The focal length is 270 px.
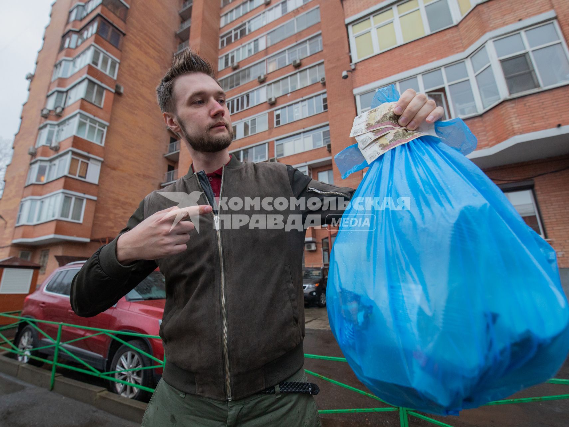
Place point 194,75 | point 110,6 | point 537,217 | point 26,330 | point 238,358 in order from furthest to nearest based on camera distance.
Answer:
point 110,6
point 537,217
point 26,330
point 194,75
point 238,358

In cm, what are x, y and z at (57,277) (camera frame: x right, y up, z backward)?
(-408, -115, -479)

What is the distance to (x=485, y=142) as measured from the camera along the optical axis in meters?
7.49

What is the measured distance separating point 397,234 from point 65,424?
13.6 ft

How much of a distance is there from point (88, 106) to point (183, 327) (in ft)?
68.8

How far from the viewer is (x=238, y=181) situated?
1.32 metres

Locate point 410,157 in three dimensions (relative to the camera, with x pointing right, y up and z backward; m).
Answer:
(0.48, 0.21, -1.03)

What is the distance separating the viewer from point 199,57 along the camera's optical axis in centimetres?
154

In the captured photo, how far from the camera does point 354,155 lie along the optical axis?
1236mm

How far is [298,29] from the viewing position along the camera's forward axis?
61.6ft

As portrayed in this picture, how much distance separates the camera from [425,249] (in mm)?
764

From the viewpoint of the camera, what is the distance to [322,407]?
3190 millimetres

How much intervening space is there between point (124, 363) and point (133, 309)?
646mm

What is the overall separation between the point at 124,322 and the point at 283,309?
3392 mm

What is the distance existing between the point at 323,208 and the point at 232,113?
20589 millimetres

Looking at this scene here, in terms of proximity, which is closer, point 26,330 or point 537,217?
point 26,330

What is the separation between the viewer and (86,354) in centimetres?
382

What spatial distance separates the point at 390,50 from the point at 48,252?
67.4 feet

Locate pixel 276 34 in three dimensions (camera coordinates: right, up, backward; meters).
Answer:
(-0.56, 13.25, -19.81)

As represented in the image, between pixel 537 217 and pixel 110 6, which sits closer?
pixel 537 217

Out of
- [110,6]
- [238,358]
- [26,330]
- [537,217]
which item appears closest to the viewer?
[238,358]

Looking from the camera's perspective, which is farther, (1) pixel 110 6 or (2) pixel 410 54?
(1) pixel 110 6

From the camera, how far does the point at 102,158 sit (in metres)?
17.3
